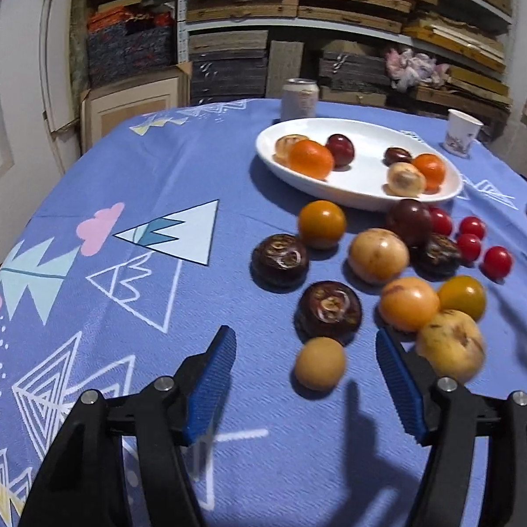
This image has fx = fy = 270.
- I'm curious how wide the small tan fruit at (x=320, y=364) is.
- ~2.6 cm
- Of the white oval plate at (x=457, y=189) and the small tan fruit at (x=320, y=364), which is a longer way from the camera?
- The white oval plate
